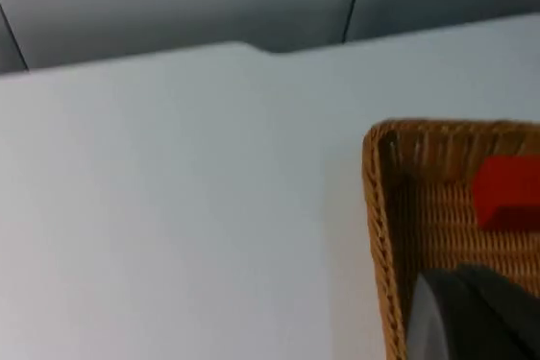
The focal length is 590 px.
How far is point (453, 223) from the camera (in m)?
0.57
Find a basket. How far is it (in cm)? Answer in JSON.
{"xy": [381, 216], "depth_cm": 50.0}
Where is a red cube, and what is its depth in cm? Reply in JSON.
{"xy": [506, 191], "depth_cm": 52.3}
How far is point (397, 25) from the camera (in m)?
0.76
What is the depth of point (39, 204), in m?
0.59
